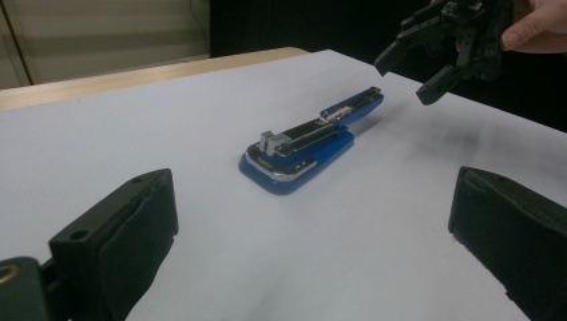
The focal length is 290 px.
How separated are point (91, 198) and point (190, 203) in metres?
0.069

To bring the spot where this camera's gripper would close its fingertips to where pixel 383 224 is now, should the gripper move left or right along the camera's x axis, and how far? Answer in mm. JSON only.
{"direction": "right", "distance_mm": 70}

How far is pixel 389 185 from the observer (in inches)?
10.82

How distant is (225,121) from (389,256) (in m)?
0.216

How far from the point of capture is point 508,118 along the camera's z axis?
1.617 feet

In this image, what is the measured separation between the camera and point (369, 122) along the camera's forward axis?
380 millimetres

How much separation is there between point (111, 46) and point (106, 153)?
145.7 cm

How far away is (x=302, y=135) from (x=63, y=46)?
1485 mm

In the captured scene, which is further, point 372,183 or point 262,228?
point 372,183

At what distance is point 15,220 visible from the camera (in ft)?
0.602

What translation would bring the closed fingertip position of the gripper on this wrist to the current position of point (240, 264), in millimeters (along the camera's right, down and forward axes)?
(-37, 58, 70)

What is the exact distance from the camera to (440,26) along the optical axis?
0.321 m

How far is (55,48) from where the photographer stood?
124.7 centimetres

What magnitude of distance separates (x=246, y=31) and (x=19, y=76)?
994 millimetres

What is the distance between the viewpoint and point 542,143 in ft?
1.392

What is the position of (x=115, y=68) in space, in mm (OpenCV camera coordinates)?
(-859, -470, 1473)

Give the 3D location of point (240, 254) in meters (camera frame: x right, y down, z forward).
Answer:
(-0.028, 0.061, 0.189)

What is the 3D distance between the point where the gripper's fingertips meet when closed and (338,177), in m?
0.165

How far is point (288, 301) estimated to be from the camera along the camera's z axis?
16.8 cm

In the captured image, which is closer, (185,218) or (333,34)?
(185,218)

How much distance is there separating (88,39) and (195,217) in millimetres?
1514

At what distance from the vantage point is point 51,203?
19.8 cm

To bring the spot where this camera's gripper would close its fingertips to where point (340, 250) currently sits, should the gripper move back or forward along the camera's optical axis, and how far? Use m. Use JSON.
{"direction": "forward", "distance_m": 0.090}

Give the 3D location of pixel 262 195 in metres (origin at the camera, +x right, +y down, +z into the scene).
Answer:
(-0.017, 0.029, 0.237)

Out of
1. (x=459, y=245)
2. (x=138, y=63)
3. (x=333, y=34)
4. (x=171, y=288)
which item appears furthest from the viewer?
(x=138, y=63)

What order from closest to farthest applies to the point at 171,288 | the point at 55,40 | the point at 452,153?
1. the point at 171,288
2. the point at 452,153
3. the point at 55,40

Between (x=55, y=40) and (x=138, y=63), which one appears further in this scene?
(x=138, y=63)
